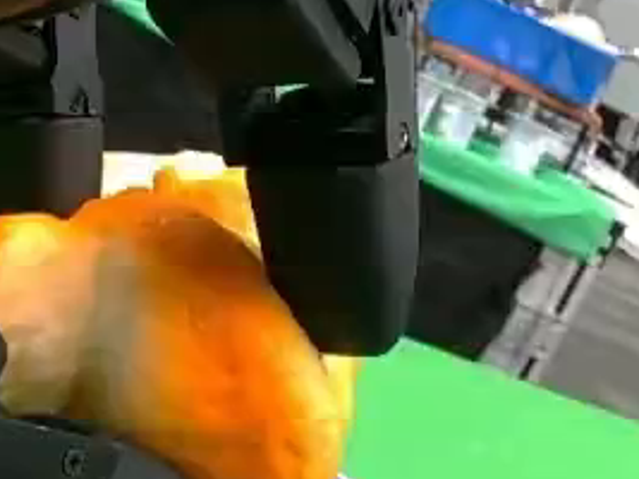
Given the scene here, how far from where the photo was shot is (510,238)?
1082 millimetres

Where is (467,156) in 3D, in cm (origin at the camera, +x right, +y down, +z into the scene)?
(16.2, -9.2, 104.5)

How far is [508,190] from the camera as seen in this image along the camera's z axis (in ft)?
3.46

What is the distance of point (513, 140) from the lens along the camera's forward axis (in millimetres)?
1101

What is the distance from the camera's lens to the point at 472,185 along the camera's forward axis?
1.04 metres

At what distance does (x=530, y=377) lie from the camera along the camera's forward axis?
1157mm

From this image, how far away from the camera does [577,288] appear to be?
113.0cm

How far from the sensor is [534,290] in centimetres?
111.1

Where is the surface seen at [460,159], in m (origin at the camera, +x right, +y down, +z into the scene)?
(0.154, -0.089, 1.043)

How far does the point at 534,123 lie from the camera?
1.11 metres

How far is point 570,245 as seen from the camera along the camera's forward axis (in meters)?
1.09

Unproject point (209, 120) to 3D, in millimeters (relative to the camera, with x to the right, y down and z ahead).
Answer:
(-114, -123, 968)

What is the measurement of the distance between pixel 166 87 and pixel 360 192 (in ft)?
2.78
